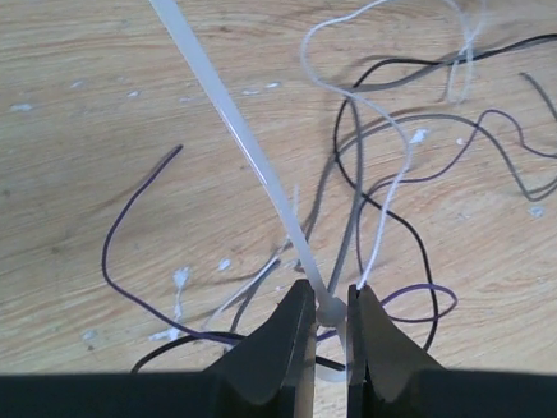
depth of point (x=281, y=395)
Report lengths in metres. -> 0.067
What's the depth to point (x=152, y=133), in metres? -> 0.278
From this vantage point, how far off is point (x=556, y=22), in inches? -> 16.0
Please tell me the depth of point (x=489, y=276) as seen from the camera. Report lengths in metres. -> 0.341
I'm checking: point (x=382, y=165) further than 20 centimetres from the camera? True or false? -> true
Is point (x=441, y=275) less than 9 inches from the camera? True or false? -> false
